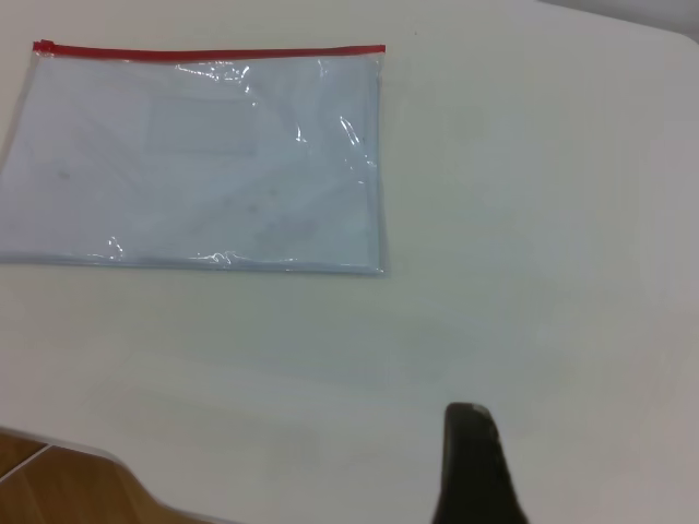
Which is nearer to us in this shot, pixel (363, 169) or pixel (74, 393)? -> pixel (74, 393)
Which is nearer to us in this shot, pixel (179, 310) or pixel (604, 107)? -> pixel (179, 310)
Which is nearer to us in this shot, pixel (109, 236) or pixel (245, 24)? -> pixel (109, 236)
Give me the depth of pixel (564, 60). Report lengths in centimetres. Roughly is fine. -> 67 cm
If you stretched a string from pixel (74, 393) straight to pixel (363, 169), how long would it be in centimetres? Roughly is fine. -> 29 cm
